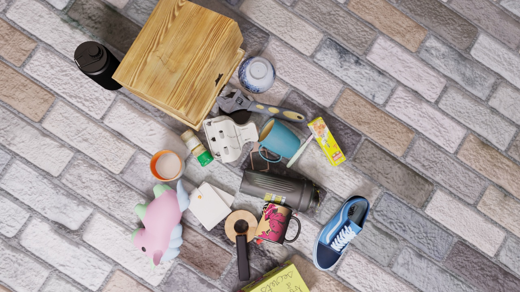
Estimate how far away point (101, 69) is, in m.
0.930
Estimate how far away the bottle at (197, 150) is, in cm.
105.6
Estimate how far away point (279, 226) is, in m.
0.989
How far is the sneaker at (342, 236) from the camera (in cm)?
104.5
